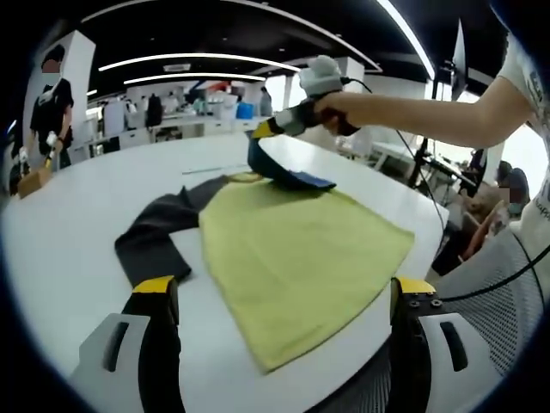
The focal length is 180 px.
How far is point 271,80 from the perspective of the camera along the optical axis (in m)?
5.668

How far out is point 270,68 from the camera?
5.138m

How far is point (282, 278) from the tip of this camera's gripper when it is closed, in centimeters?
10.2

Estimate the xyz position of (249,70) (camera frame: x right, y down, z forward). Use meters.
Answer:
(-1.230, -4.861, 5.390)

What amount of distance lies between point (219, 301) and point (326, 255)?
6.51 inches

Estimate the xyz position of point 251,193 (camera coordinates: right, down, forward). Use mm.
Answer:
(-70, -21, 403)

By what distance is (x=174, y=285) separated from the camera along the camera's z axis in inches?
3.67

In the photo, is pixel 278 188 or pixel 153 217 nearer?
pixel 153 217

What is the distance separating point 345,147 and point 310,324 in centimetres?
376.9

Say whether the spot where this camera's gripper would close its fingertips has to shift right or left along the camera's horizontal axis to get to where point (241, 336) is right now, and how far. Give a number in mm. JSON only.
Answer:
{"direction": "left", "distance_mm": 39}

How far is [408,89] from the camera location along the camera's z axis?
321.4 cm

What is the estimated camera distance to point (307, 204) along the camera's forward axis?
0.388 m

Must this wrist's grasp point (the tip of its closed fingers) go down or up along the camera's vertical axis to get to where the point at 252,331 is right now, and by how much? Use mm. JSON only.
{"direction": "down", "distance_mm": 79}

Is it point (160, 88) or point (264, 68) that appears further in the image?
point (264, 68)

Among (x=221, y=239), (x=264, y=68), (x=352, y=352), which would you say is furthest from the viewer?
(x=264, y=68)

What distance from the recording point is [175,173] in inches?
18.58

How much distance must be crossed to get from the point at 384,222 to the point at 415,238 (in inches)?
3.30

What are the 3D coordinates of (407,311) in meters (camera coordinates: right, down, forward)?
(0.061, 0.053, 0.061)

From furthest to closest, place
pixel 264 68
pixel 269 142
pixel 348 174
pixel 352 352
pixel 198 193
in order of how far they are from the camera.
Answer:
pixel 264 68
pixel 269 142
pixel 348 174
pixel 198 193
pixel 352 352

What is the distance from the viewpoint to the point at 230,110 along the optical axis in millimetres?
2241

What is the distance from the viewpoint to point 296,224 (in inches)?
12.71

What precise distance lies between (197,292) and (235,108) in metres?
2.600

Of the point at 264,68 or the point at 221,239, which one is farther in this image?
the point at 264,68

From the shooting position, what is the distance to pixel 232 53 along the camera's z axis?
3.789 meters

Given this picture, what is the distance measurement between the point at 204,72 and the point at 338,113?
270.47 inches

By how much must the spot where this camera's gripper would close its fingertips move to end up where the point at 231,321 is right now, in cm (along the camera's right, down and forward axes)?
(-5.1, 7.3, 3.1)

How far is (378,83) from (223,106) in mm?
4400
